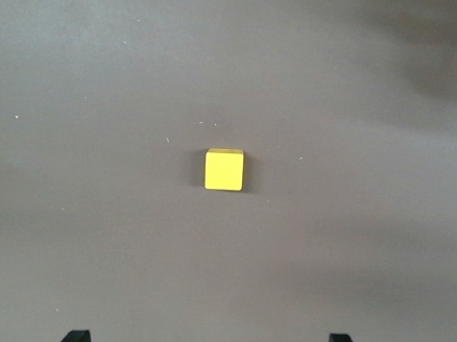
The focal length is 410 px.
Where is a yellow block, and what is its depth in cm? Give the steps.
Pixel: (224, 164)
Opposite edges: (223, 189), (225, 149)
Apparent size = sqrt((225 - 223)^2 + (189 - 149)^2) = 40 px
True size ≈ 5.3 cm
Depth = focal length * true size / apparent size = 410 * 5.3 / 40 = 54.3 cm
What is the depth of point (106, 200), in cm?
60.4
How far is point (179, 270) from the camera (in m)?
0.63
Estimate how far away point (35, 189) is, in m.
0.60
